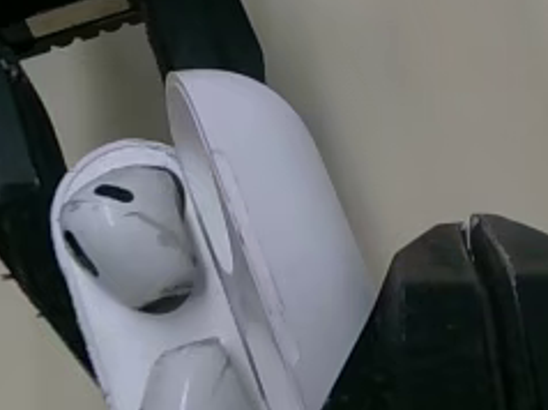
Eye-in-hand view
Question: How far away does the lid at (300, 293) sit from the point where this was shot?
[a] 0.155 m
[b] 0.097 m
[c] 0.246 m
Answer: b

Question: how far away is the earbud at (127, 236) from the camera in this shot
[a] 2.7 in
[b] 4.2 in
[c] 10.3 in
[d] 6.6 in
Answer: b

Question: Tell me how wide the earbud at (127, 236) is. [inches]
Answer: 0.6 in.

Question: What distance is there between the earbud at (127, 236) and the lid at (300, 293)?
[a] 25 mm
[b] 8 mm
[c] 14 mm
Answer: a

